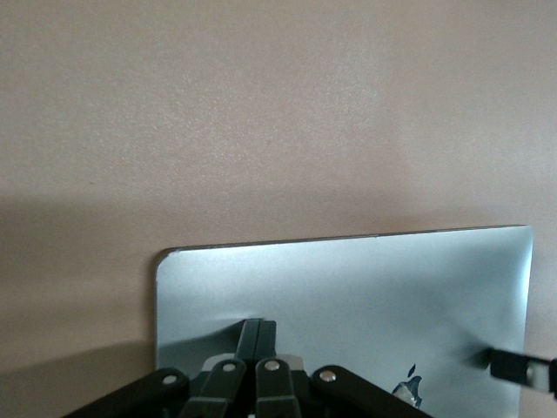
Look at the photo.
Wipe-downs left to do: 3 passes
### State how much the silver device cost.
can't tell from the photo

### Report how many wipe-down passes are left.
There are 3 passes left to do.

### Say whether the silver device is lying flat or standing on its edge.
lying flat

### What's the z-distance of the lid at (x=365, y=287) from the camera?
19.6 cm

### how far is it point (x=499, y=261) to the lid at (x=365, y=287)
13.4 cm

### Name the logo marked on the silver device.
an apple with a bite missing

